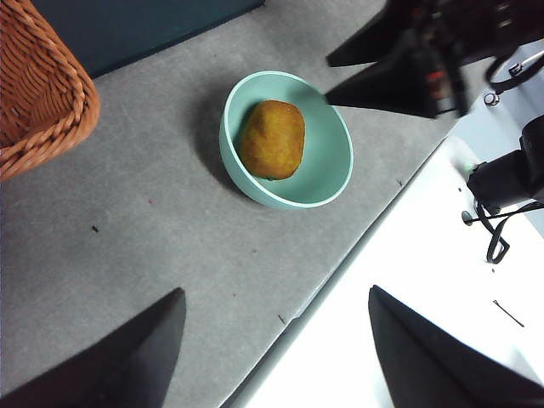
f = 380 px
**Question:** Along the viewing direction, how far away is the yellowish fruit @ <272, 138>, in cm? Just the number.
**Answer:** 31.6

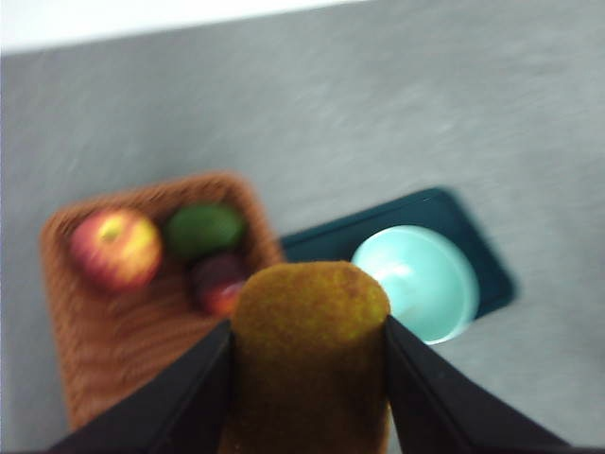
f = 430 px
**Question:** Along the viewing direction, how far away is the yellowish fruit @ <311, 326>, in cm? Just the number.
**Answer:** 10.3

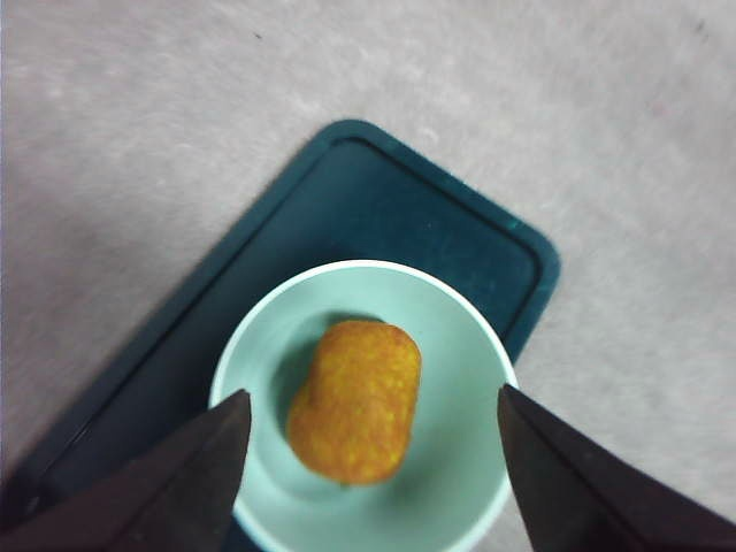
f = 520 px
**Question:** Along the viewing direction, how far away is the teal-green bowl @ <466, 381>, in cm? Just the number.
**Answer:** 23.6

